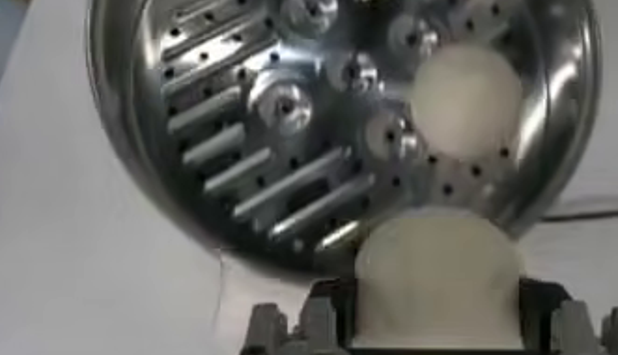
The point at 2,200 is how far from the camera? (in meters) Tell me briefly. Along the camera's viewing axis, the point at 2,200 is 0.541 m out.
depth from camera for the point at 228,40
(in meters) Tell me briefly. Relative to the camera, the point at 228,40 sits at a depth of 0.418 m.
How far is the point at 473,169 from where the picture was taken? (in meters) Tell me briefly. The point at 473,169 sits 0.406 m from the camera.
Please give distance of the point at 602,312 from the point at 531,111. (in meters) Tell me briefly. Taking depth into account, the point at 602,312 and the point at 531,111 are 0.239 m apart.
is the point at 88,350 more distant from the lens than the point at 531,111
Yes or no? Yes
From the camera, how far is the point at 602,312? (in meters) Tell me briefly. From the viewpoint of this photo, the point at 602,312 is 0.522 m away.
